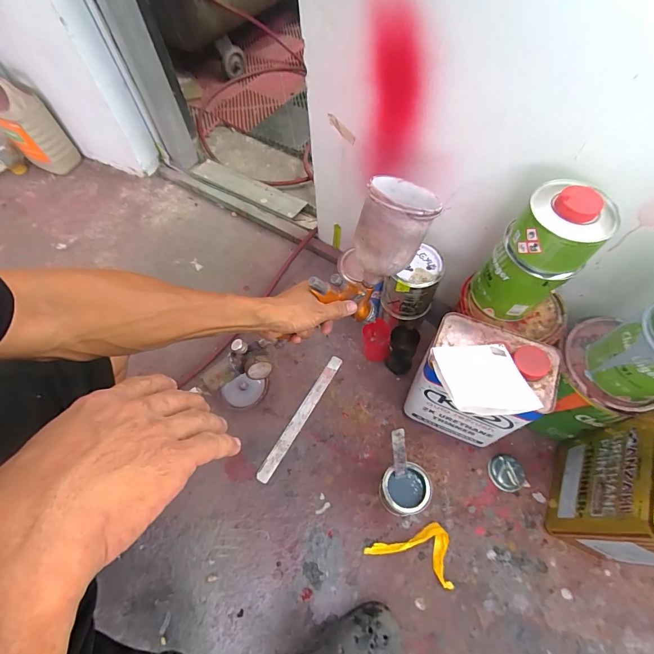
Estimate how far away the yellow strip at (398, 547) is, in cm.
58.0
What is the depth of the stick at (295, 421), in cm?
70.7
